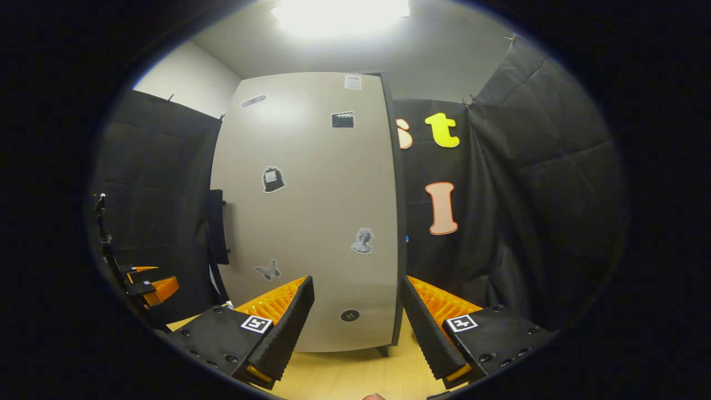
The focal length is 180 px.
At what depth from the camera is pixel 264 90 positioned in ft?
1.01

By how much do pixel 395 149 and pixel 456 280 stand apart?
1.00 metres

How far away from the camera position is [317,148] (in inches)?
12.38

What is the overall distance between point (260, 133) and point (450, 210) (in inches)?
38.33

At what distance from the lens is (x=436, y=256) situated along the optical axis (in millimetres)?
898

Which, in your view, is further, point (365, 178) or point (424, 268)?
point (424, 268)

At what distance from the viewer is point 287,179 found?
303mm

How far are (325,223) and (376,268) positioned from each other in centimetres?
13.7

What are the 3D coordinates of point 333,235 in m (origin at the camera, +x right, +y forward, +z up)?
(-0.041, 0.309, -0.064)

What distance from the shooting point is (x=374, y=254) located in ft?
1.04

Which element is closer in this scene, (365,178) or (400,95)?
(365,178)

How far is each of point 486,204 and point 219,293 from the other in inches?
67.38

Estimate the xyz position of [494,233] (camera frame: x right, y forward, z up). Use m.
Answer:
(0.816, 0.798, -0.196)

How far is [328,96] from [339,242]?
352mm

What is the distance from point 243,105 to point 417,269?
1099 mm

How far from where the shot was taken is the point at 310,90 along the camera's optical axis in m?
0.32

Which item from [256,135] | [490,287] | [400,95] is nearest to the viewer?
[256,135]

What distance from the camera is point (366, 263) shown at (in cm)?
31.4

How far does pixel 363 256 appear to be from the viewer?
0.31 meters

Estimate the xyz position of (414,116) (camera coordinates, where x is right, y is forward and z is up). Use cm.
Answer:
(37.4, 96.1, 63.1)

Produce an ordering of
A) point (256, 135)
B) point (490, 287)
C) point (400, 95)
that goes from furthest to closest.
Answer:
point (400, 95), point (490, 287), point (256, 135)

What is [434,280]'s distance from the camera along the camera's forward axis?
892 millimetres

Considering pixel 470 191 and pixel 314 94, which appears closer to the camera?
pixel 314 94
